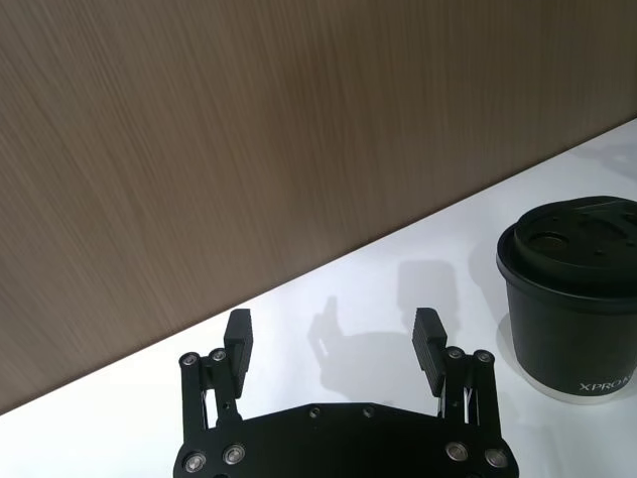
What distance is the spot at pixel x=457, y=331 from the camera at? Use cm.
Roughly 30.9 cm
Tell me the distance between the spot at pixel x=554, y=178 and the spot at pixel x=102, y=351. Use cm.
Roughly 53.0 cm
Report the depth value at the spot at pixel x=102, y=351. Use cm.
Roughly 35.1 cm
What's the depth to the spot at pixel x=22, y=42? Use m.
Roughly 0.254 m
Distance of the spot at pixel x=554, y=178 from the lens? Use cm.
Roughly 48.3 cm
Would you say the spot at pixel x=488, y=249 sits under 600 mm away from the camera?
Yes
